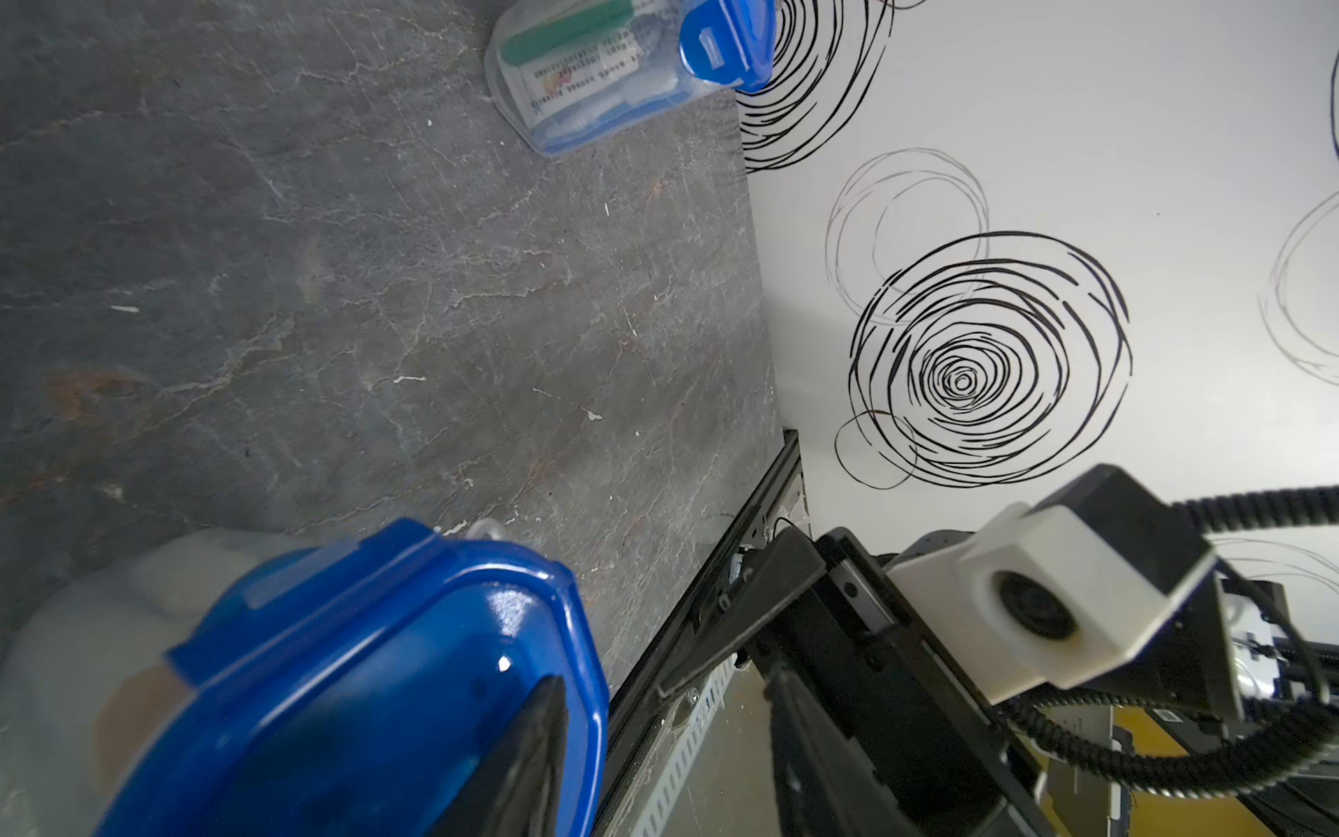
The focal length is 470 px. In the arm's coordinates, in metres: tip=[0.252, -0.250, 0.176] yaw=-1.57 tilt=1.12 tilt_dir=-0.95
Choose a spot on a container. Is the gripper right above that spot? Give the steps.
Container: at (588, 65)
Going straight down, the gripper lands at: (588, 667)
Gap right in the image ≈ 0.087 m
Gap up in the image ≈ 0.234 m
Image right, in the arm's axes = (cos(yaw), sin(yaw)) = (cos(-1.57), sin(-1.57)) = (0.001, -1.000)
Image up, in the arm's axes = (-sin(yaw), cos(yaw)) = (1.000, 0.001)
Move = gap right × image right + gap up × image up = 0.087 × (0.001, -1.000) + 0.234 × (1.000, 0.001) = (0.234, -0.087) m
Goal = tip + move = (0.252, -0.250) + (0.234, -0.087) = (0.486, -0.337) m
Length of the move = √(0.234² + (-0.087)²) = 0.250 m
Lined up (within 0.02 m)? 0.250 ≥ 0.02, so no
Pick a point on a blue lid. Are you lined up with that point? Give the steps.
Blue lid: at (365, 660)
Going straight down, the gripper lands at: (588, 667)
Gap right in the image ≈ -0.046 m
Gap up in the image ≈ 0.015 m
Image right, in the arm's axes = (cos(yaw), sin(yaw)) = (cos(-1.57), sin(-1.57)) = (0.001, -1.000)
Image up, in the arm's axes = (-sin(yaw), cos(yaw)) = (1.000, 0.001)
Move = gap right × image right + gap up × image up = -0.046 × (0.001, -1.000) + 0.015 × (1.000, 0.001) = (0.015, 0.046) m
Goal = tip + move = (0.252, -0.250) + (0.015, 0.046) = (0.267, -0.204) m
Length of the move = √(0.015² + 0.046²) = 0.048 m
Lined up (within 0.02 m)? 0.048 ≥ 0.02, so no
